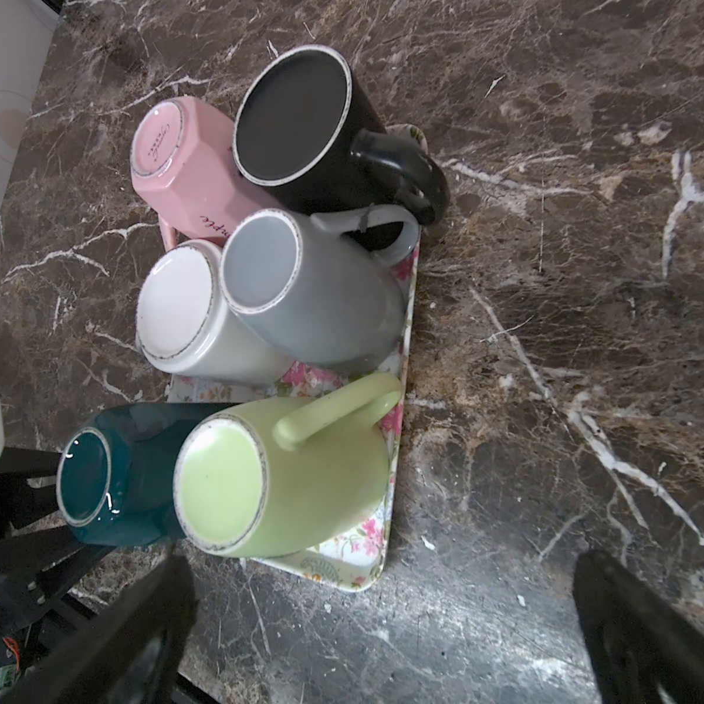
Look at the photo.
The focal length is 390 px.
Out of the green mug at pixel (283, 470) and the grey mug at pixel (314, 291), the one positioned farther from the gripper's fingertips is the grey mug.
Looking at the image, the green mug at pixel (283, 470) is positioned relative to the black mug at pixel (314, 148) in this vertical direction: down.
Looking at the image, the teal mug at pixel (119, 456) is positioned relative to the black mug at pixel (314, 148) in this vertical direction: down.
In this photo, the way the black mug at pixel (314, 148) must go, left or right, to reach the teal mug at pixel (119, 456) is left.
